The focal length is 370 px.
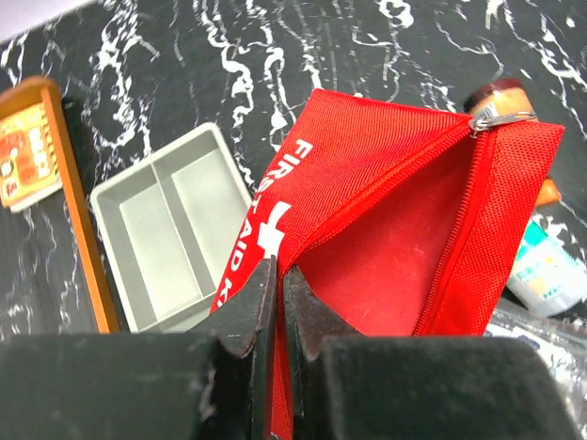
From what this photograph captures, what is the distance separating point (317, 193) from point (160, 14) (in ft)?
1.323

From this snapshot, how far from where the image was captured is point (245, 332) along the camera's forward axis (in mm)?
79

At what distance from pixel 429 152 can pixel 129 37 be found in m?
0.430

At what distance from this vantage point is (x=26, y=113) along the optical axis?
41.2 centimetres

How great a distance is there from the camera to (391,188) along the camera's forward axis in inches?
5.58

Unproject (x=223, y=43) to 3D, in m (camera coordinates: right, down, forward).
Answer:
(-0.077, -0.193, 0.401)

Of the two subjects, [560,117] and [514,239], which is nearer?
[514,239]

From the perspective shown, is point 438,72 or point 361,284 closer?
point 361,284

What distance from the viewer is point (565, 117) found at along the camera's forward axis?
0.306 meters

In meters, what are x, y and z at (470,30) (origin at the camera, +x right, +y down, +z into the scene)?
(0.163, -0.174, 0.341)

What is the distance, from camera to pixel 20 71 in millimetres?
463

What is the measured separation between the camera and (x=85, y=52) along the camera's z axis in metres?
0.445

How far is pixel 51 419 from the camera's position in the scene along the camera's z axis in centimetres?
2.9

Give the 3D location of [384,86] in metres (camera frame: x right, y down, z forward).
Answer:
(0.085, -0.126, 0.347)

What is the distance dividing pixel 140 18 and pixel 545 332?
52.1cm

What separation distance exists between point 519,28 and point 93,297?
45.4cm

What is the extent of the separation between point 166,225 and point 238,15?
0.801ft

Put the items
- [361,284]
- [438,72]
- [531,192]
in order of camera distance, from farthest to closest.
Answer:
[438,72] → [361,284] → [531,192]

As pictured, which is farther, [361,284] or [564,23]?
[564,23]

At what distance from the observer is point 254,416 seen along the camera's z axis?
62mm

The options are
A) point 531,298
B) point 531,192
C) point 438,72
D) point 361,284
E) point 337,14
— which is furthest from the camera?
point 337,14

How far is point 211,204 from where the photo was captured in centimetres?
35.7
